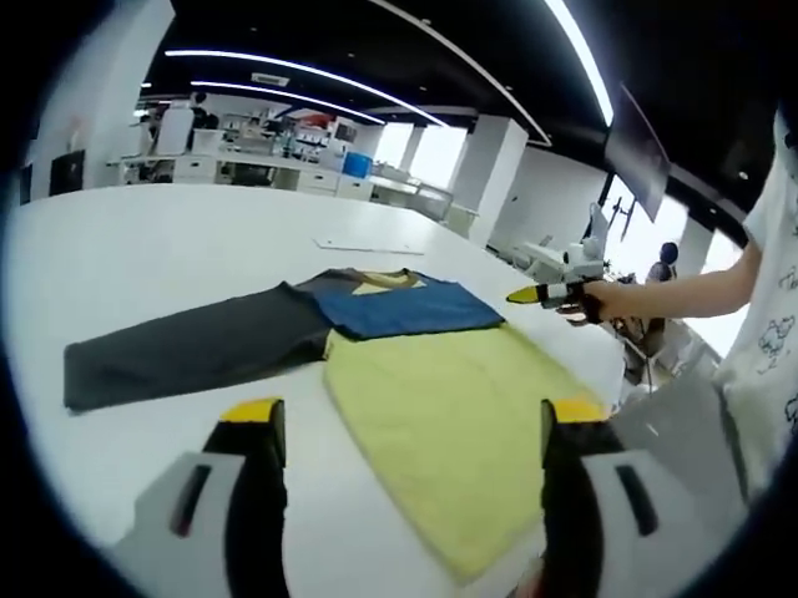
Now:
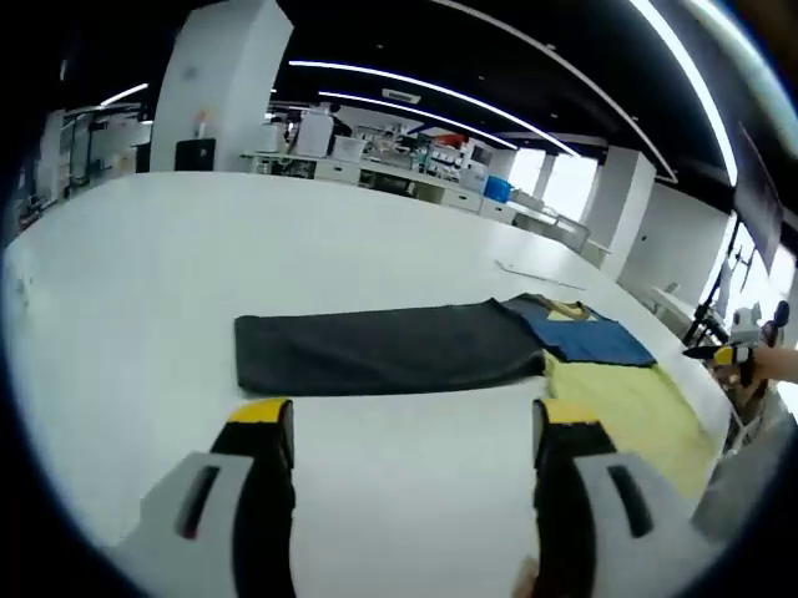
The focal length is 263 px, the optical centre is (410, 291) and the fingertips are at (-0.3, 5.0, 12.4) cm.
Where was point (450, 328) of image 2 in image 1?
[225, 323]
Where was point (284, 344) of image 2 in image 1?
[98, 362]
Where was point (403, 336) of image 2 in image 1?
[180, 339]
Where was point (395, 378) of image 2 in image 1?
[174, 380]
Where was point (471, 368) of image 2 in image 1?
[228, 364]
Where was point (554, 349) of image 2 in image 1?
[342, 328]
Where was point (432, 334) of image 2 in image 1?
[206, 332]
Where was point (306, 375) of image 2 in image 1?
[113, 387]
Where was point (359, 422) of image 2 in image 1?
[144, 425]
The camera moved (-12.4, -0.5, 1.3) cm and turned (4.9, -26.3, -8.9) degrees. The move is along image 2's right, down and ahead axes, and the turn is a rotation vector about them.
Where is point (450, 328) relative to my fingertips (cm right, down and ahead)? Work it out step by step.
In image 1: (225, 323)
Lens distortion: too large to triangulate
Depth by eye ≈ 28.8 cm
Right of the camera = (x − centre x) × depth / focal length = (450 − 410) × 28.8 / 263 = 4.4 cm
Down from the camera = (y − centre y) × depth / focal length = (328 − 291) × 28.8 / 263 = 4.1 cm
From the fingertips = (right, down, depth) − fingertips = (4.4, 4.1, 28.8) − (-0.3, 5.0, 12.4) = (4.7, -0.9, 16.4) cm
If I closed now, would that point be between the fingertips? no
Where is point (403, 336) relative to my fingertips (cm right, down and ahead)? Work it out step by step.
In image 1: (180, 339)
Lens distortion: too large to triangulate
Depth by eye ≈ 25.5 cm
Right of the camera = (x − centre x) × depth / focal length = (403 − 410) × 25.5 / 263 = -0.7 cm
Down from the camera = (y − centre y) × depth / focal length = (336 − 291) × 25.5 / 263 = 4.4 cm
From the fingertips = (right, down, depth) − fingertips = (-0.7, 4.4, 25.5) − (-0.3, 5.0, 12.4) = (-0.4, -0.6, 13.1) cm
If I closed now, would that point be between the fingertips? no
